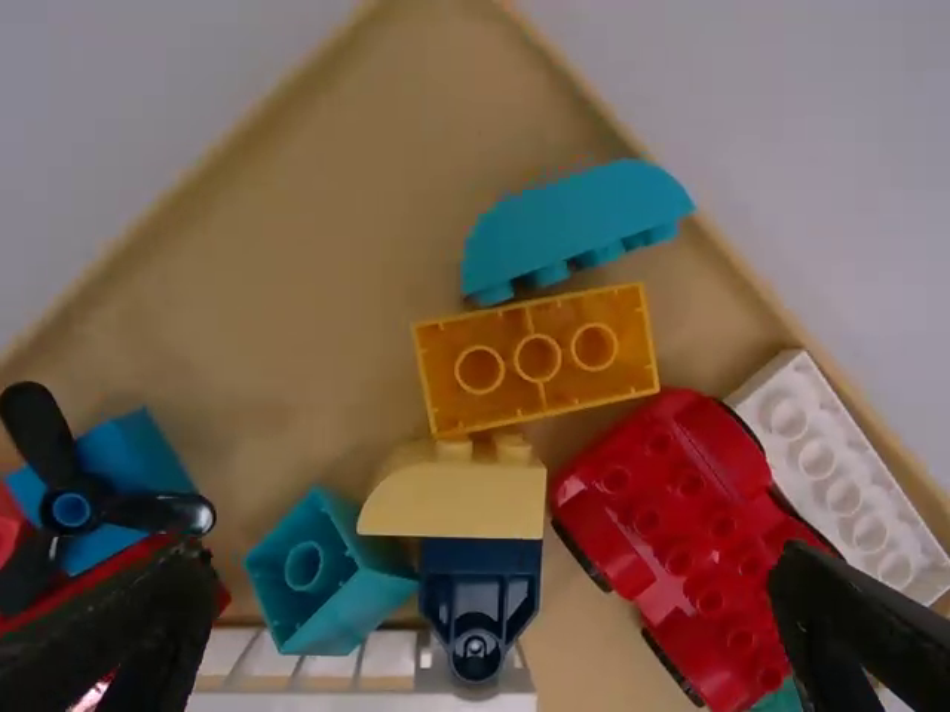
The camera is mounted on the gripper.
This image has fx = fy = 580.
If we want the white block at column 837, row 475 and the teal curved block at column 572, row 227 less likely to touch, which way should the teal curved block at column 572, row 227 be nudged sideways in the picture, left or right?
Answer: left
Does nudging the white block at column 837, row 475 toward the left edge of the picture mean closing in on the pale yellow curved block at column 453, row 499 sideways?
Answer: yes
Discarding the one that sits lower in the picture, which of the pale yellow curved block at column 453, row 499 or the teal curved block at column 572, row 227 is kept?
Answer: the teal curved block
